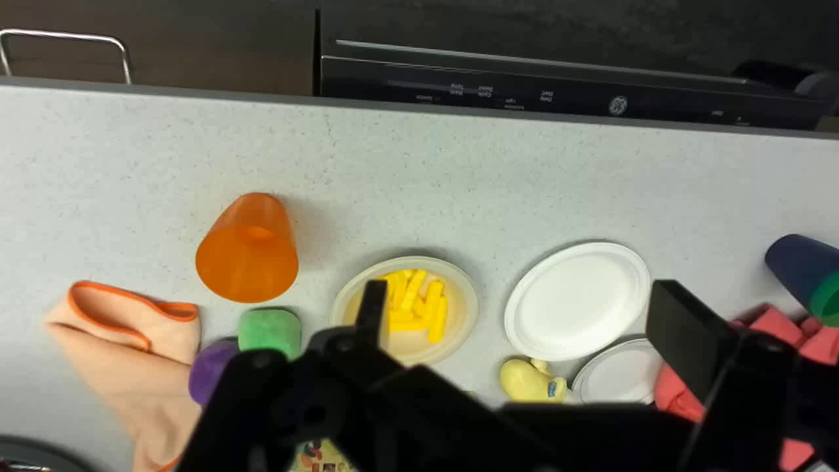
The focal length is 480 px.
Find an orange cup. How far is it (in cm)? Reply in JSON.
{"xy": [248, 255], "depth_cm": 44.2}
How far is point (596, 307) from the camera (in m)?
0.590
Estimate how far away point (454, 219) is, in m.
0.490
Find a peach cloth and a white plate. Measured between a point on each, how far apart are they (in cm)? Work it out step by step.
Peach cloth: pixel (131, 354), depth ≈ 48.4 cm
White plate: pixel (578, 301), depth ≈ 58.0 cm
Difference across the image ≈ 48.3 cm
Depth difference = 58.0 - 48.4 = 9.6 cm
Distance = √(difference across the image² + depth difference²) = √(48.3² + 9.6²) = 49.2 cm
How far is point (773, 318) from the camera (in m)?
0.626
